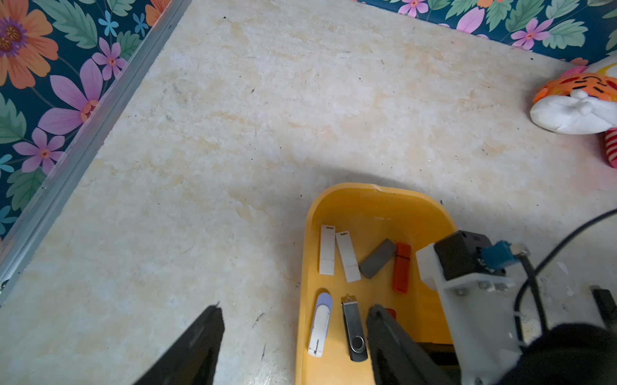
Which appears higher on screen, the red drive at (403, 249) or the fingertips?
the red drive at (403, 249)
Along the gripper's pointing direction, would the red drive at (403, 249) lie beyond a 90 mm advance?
yes
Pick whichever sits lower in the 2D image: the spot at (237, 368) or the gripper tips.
the spot at (237, 368)
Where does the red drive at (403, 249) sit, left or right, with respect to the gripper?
right
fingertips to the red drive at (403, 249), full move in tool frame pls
right by 130 mm, down by 95 mm and forward by 150 mm
